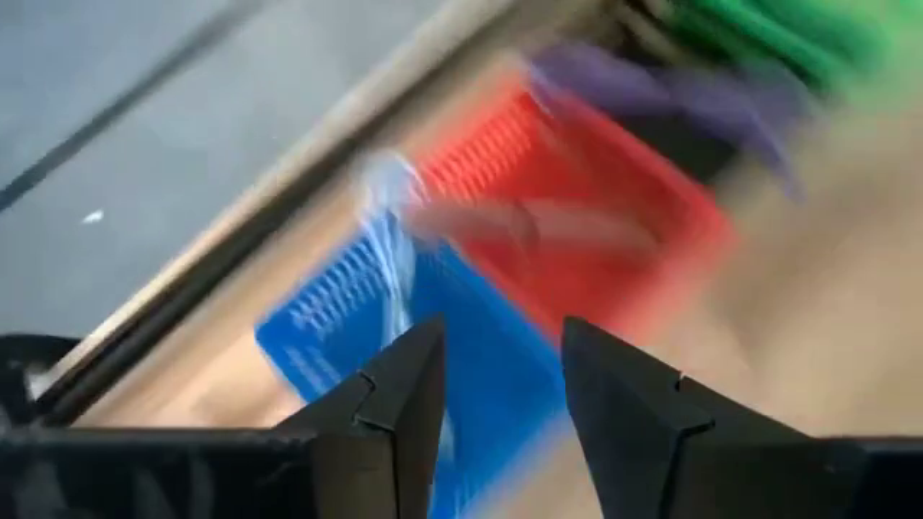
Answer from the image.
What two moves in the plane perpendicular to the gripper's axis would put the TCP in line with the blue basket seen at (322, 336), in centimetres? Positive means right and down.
[-9.6, 8.2]

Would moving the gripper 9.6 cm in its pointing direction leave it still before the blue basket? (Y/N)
Y.

